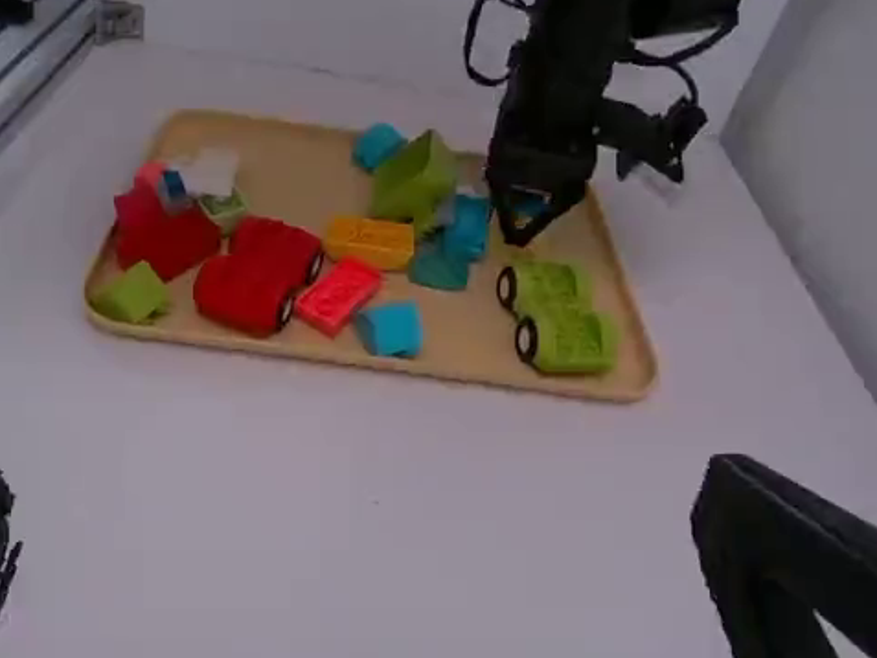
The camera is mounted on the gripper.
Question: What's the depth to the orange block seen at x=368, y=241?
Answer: 51 centimeters

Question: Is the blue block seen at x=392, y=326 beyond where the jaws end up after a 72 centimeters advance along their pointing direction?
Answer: no

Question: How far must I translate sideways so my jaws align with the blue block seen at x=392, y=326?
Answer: right: 2 centimeters

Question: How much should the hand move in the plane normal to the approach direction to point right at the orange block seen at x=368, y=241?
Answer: right: 1 centimeter, down: 16 centimeters

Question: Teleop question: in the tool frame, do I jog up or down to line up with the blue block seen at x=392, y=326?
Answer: down

